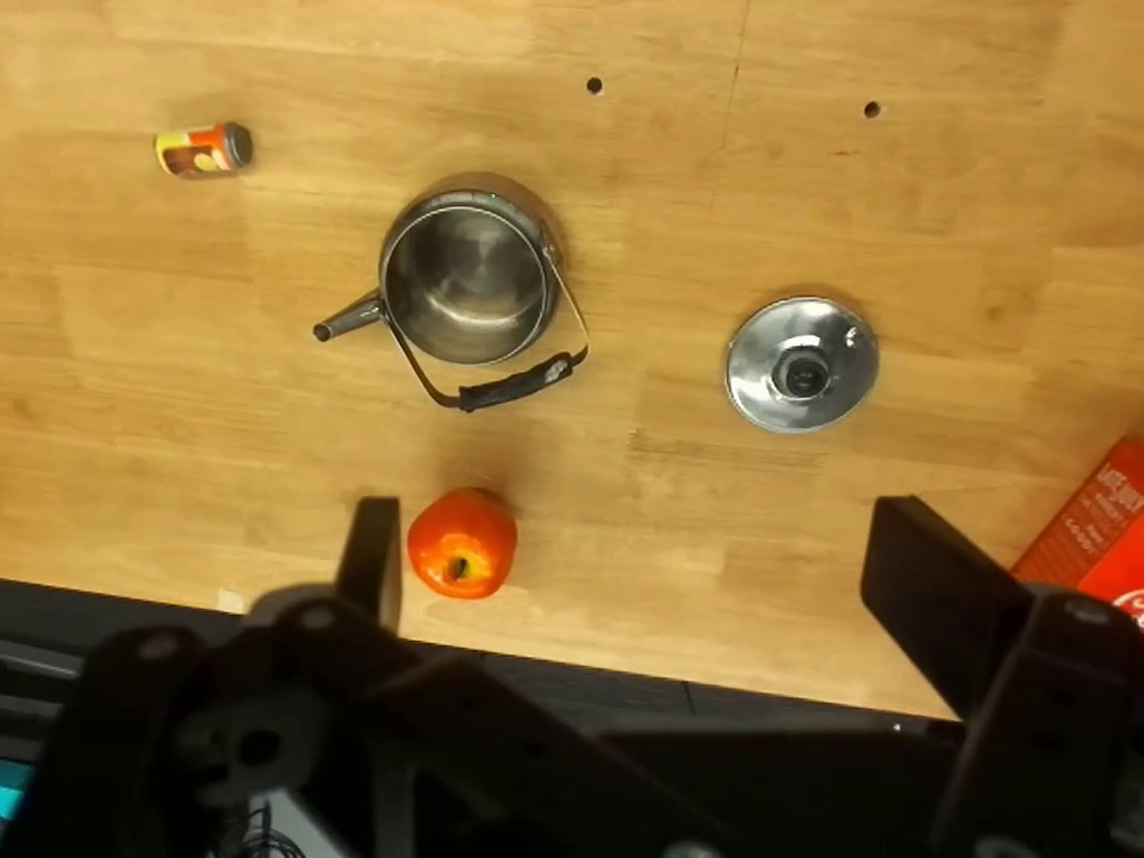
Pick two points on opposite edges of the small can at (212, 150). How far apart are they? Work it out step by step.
Actual span ≈ 6.0 cm
Edges: (159, 160), (252, 144)
Apparent span = sqrt((252 - 159)^2 + (160 - 144)^2) = 94 px
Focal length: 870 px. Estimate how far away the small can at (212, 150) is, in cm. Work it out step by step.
Depth = focal length * actual span / apparent span = 870 * 6.0 / 94 = 55.5 cm
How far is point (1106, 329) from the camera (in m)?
0.54
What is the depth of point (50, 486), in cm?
73.6
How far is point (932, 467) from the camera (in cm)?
59.9
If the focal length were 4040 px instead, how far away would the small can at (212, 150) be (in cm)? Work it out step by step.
Depth = focal length * actual span / apparent span = 4040 * 6.0 / 94 = 257.9 cm
